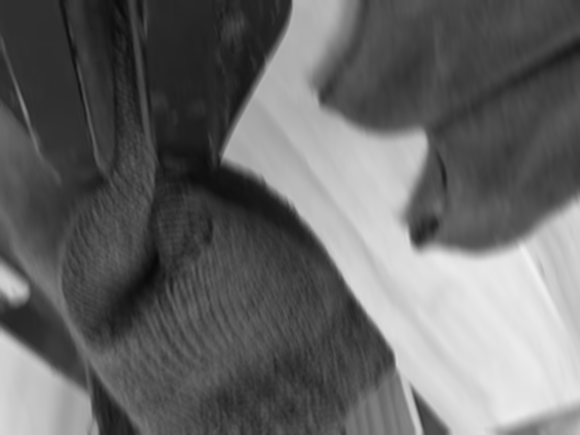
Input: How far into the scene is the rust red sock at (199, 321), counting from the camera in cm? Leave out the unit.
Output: 9.0
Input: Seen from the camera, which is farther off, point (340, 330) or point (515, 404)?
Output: point (515, 404)
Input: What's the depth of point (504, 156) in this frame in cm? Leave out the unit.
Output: 33.1
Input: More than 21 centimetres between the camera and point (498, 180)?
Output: yes
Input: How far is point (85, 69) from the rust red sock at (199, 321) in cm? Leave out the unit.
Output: 3.7
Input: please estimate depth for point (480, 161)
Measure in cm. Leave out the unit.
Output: 32.8
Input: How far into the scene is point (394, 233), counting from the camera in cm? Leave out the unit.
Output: 36.3
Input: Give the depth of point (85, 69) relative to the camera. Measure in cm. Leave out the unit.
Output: 7.0
